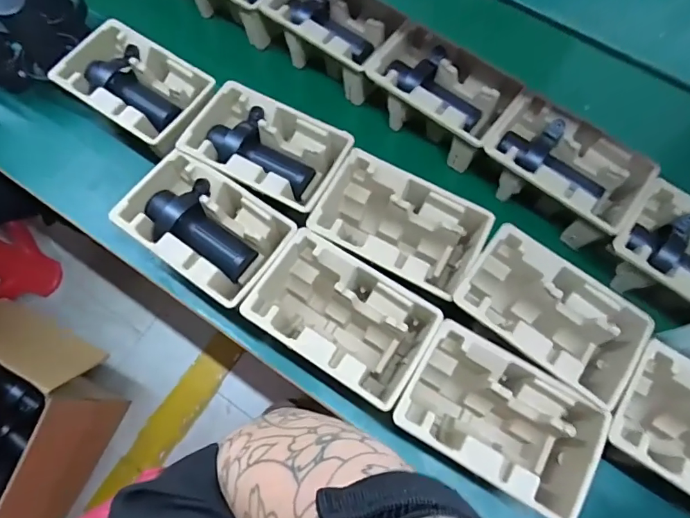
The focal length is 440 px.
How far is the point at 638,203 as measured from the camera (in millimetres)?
616

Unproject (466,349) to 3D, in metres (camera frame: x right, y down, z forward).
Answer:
(0.152, 0.113, 0.545)

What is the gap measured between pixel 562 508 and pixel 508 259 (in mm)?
307

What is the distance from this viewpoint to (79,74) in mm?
683

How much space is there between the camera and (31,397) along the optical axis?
1.006 metres

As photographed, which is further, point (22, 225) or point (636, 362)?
point (22, 225)

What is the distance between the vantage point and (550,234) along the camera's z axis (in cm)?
71.9

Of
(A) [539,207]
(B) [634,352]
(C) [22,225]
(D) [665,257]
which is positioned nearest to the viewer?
(B) [634,352]

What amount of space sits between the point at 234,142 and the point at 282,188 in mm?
114

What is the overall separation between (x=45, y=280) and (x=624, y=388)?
160.9 centimetres

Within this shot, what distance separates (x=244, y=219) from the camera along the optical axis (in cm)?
63.8

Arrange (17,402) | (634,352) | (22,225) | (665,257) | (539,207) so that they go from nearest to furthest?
(634,352)
(665,257)
(539,207)
(17,402)
(22,225)

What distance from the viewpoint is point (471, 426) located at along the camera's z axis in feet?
1.966

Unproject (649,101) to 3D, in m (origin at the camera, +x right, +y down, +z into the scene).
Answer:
(0.704, -0.364, 1.009)

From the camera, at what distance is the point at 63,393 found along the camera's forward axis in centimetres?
102.1

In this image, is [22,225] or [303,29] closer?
[303,29]

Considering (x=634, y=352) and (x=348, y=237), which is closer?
(x=634, y=352)

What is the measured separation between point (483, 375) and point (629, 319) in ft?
0.640

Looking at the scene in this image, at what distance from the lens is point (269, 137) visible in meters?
0.664

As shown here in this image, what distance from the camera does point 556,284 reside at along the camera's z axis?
58.1 cm

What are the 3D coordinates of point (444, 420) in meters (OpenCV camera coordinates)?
(0.137, 0.222, 0.602)

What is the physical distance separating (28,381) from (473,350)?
983 millimetres

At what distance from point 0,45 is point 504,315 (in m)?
0.933
